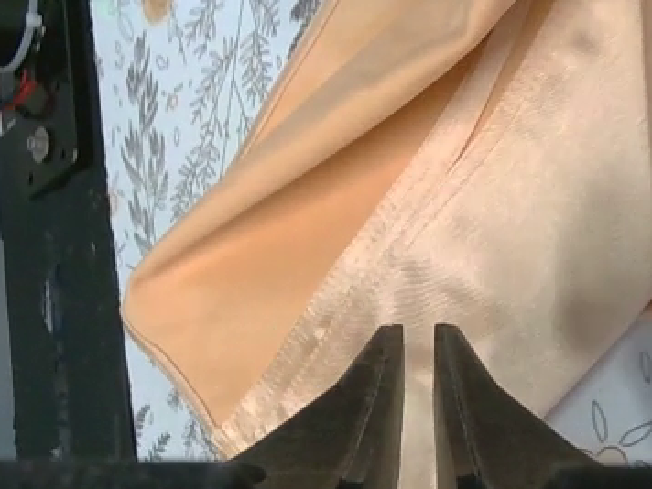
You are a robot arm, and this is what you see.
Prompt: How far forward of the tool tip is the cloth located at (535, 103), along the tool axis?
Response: 75 mm

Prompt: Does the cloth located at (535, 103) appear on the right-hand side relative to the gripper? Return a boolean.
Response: True

